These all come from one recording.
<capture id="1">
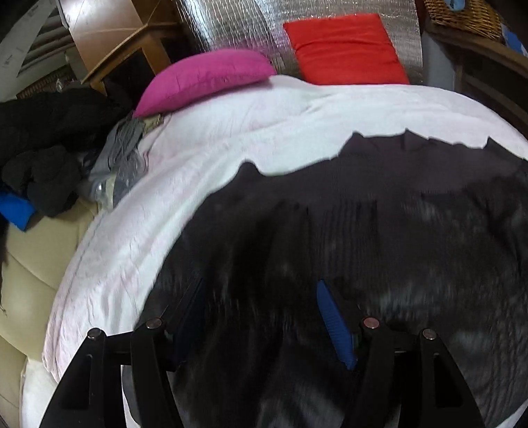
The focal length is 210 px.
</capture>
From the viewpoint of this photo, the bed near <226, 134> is 20.3 inches away.
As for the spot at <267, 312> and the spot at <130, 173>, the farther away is the spot at <130, 173>.
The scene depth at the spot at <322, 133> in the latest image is 15.8 inches.
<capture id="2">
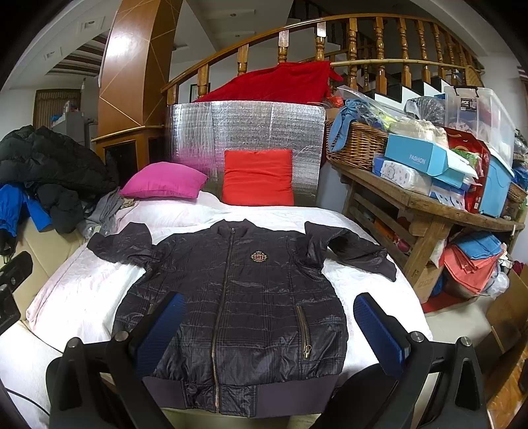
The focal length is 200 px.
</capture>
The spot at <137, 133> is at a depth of 35.7 inches.
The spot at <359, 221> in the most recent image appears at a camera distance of 48.4 inches.
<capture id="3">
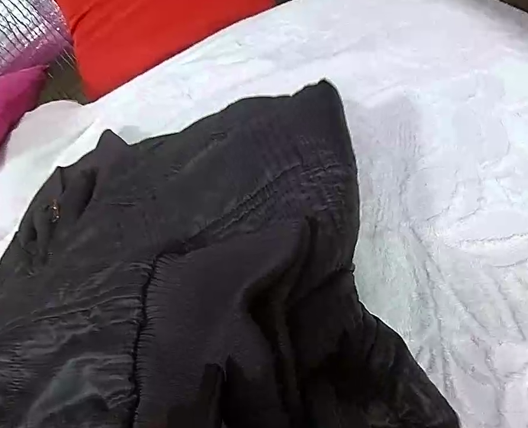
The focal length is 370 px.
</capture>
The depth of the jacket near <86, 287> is 7.6 inches.
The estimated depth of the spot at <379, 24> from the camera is 13.9 inches.
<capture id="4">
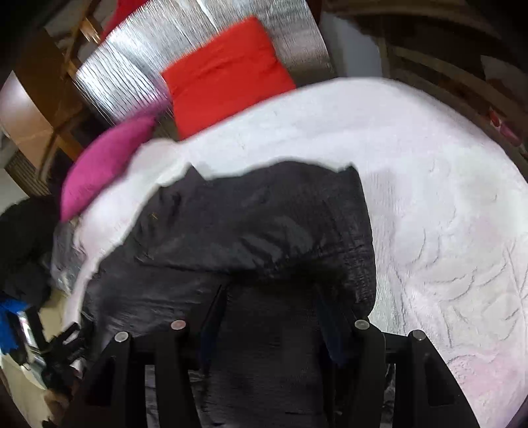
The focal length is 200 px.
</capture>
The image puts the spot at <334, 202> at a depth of 6.0 inches.
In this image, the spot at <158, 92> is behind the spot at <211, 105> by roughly 3.8 inches.
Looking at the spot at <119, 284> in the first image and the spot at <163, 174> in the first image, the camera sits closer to the spot at <119, 284> in the first image.
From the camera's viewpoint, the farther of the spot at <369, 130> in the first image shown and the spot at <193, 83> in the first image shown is the spot at <193, 83> in the first image shown.
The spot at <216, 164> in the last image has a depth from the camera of 12.9 inches.
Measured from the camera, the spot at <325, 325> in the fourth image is 3.1 inches away.
